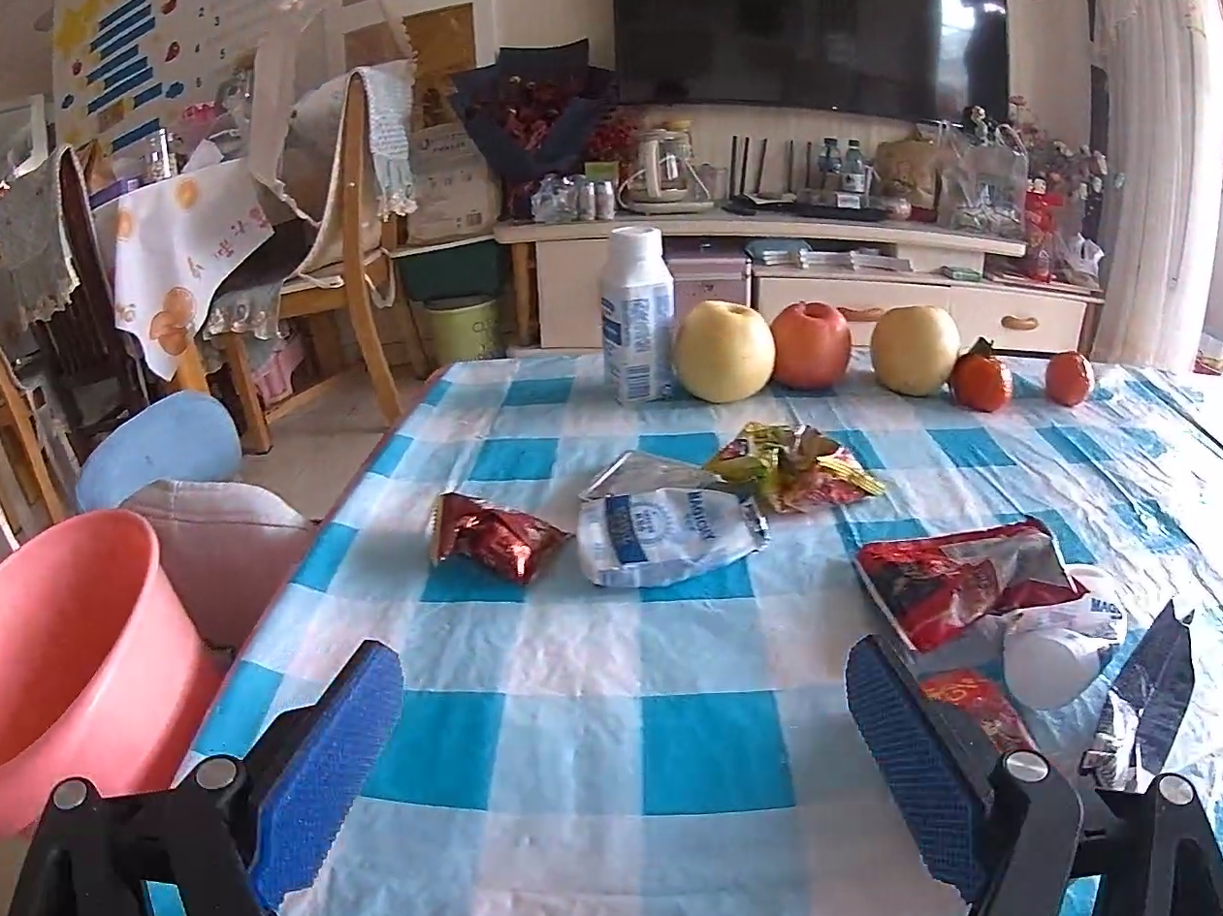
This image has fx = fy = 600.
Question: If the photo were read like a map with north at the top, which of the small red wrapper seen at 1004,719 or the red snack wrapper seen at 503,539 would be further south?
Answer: the small red wrapper

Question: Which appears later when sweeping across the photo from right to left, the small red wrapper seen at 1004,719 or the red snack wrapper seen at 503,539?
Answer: the red snack wrapper

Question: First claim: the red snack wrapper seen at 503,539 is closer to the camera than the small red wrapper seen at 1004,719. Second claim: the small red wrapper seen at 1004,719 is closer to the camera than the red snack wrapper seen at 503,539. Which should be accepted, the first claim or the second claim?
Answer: the second claim

